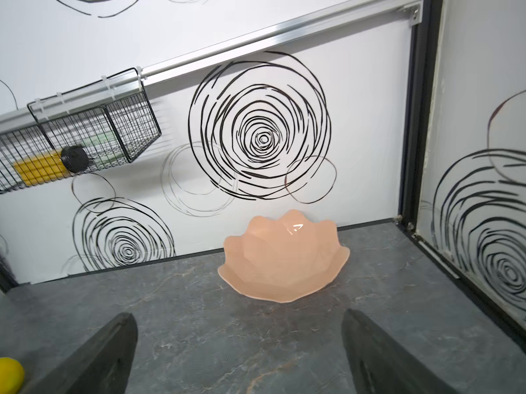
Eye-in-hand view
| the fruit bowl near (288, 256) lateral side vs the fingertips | Right |
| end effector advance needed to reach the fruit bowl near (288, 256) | 32.4 cm |
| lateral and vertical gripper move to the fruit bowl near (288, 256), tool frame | Right 11.8 cm, down 25.3 cm |
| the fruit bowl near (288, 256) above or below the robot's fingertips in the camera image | Above |
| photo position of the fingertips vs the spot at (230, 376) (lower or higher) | Higher |
